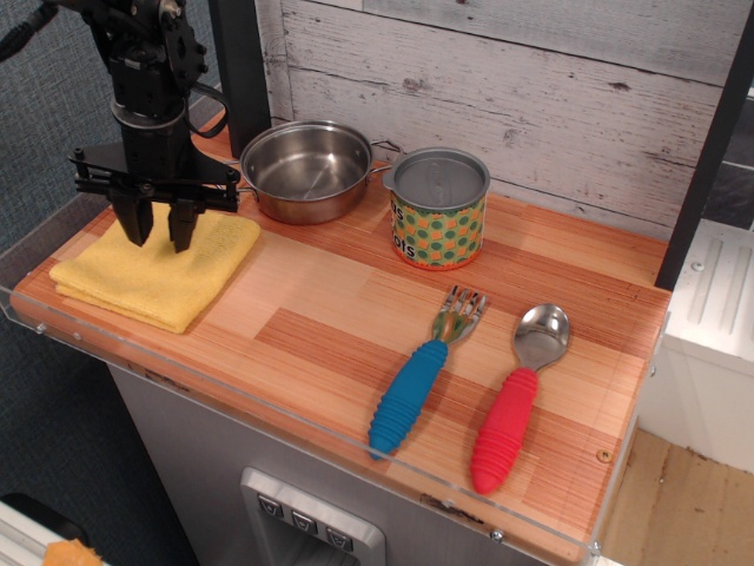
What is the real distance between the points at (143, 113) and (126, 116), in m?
0.009
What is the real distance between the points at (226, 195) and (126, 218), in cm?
6.7
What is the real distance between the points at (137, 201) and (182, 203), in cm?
3.0
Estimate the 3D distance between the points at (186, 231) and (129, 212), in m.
0.037
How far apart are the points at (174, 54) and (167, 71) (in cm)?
1.9
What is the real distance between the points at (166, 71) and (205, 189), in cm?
9.2
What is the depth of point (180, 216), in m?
0.456
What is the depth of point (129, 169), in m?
0.433
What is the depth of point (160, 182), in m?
0.437
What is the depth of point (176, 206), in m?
0.450
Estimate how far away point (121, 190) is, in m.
0.445
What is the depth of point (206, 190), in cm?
46.0
